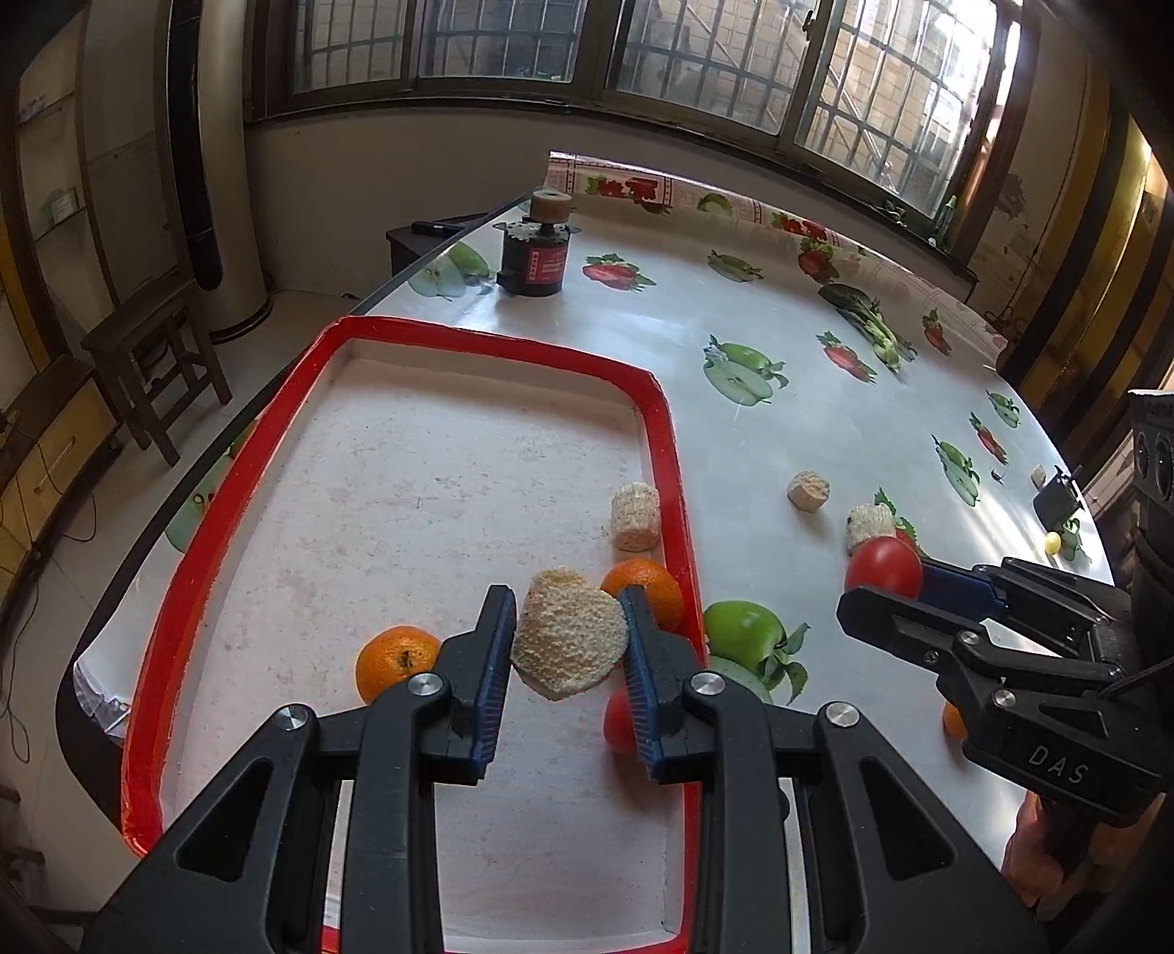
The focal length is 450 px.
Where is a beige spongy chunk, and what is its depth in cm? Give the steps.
Location: (572, 627)
Edges: (522, 609), (611, 668)
Span in pixels = √((611 - 522)² + (668 - 609)²) = 107 px
Real span ≈ 2.5 cm
Distance = focal length · real span / span in pixels = 450 · 2.5 / 107 = 10.5 cm
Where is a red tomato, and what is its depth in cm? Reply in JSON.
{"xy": [886, 561], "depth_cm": 13.2}
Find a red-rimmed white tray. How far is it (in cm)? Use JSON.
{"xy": [422, 465], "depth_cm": 22.5}
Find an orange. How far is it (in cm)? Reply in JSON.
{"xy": [397, 654], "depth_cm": 13.5}
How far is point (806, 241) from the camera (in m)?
0.539
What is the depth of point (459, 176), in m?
1.244
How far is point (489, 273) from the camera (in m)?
0.388
